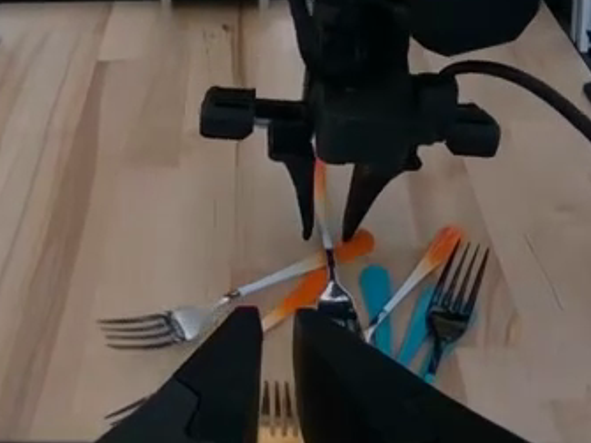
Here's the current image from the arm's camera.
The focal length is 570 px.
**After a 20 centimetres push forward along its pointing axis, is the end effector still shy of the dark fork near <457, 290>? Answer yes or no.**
yes

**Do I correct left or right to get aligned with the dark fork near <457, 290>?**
right

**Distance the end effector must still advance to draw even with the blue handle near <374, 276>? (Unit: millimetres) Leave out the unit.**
259

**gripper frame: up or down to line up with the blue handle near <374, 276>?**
down

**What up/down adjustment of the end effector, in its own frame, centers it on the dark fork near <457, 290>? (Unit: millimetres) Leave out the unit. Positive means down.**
105

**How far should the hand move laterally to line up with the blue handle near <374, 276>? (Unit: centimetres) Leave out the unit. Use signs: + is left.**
-8.6

